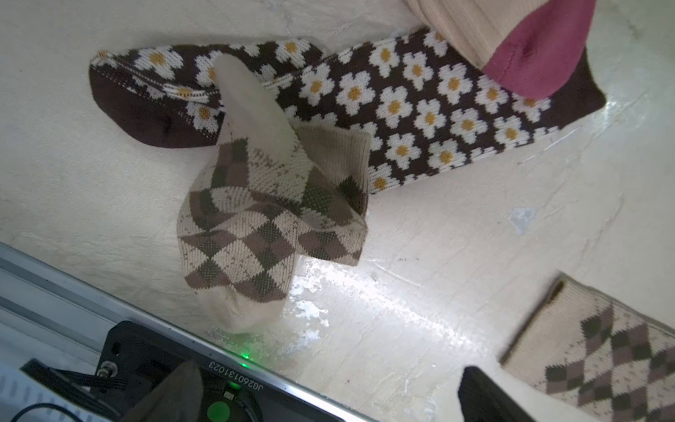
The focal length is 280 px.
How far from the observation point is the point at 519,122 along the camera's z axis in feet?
0.541

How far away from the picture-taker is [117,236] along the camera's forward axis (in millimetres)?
199

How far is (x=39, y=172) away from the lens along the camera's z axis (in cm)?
19.4

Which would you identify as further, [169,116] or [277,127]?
[169,116]

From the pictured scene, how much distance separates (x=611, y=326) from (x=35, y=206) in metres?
0.405

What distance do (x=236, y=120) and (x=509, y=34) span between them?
0.467ft

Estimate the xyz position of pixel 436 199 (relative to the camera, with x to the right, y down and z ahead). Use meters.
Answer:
(0.063, -0.007, 0.184)

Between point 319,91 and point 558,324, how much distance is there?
209mm

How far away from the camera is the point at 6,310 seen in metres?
0.213

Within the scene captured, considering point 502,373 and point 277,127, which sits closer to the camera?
point 277,127

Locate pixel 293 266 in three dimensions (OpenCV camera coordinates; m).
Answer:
(-0.029, 0.035, 0.188)

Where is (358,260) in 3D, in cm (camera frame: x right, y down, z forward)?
(1.3, 3.0, 18.5)

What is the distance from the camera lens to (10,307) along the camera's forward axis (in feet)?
0.696

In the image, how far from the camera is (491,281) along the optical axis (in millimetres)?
191

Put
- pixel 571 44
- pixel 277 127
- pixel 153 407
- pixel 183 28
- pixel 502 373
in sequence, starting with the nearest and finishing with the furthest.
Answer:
pixel 153 407, pixel 277 127, pixel 571 44, pixel 183 28, pixel 502 373

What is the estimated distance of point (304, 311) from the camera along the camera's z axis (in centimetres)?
20.2

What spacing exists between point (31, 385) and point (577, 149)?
428 millimetres

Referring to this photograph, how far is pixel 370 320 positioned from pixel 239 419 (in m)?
0.121

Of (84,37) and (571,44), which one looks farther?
(84,37)

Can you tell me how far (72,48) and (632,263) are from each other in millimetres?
379

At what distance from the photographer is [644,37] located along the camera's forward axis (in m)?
0.163

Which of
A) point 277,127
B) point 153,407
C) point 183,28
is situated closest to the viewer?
point 153,407

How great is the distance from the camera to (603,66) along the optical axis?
0.166m
